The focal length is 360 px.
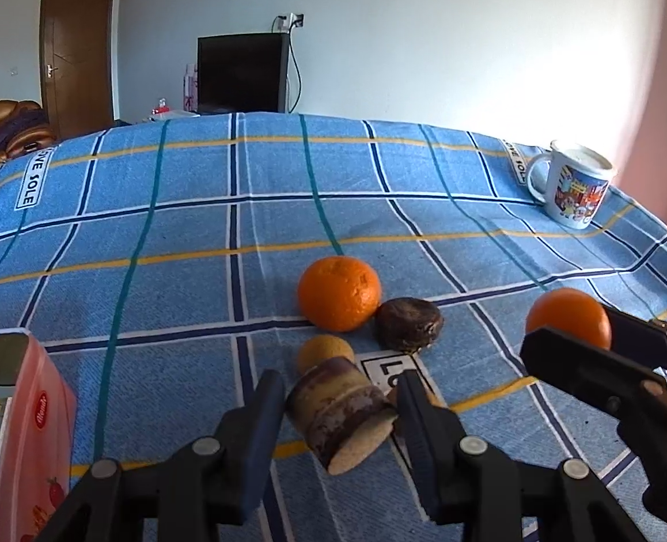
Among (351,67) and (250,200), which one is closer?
(250,200)

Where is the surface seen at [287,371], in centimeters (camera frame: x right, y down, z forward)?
(-2.3, 5.0, 17.1)

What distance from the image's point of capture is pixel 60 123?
110.39 inches

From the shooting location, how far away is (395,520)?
4.46 inches

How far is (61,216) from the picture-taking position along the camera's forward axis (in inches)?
10.30

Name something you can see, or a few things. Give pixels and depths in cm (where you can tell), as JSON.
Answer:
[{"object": "small yellow fruit", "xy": [324, 350]}, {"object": "blue checked cloth", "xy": [177, 218], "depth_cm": 28.2}, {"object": "dark brown fruit", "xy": [409, 324], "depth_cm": 18.0}]

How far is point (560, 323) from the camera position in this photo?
101mm

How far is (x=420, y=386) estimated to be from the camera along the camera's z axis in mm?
101

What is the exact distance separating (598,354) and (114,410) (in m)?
0.199

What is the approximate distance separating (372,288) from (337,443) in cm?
10.3

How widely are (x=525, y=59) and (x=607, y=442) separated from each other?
1.176 m

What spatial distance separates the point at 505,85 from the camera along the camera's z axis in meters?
0.964

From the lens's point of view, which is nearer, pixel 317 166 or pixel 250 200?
pixel 250 200

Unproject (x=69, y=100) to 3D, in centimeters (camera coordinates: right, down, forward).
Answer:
(-294.2, -195.3, 276.3)

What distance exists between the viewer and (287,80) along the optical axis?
142.5cm

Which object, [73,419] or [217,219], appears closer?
[73,419]

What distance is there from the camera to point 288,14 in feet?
4.523

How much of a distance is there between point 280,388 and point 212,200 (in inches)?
9.52
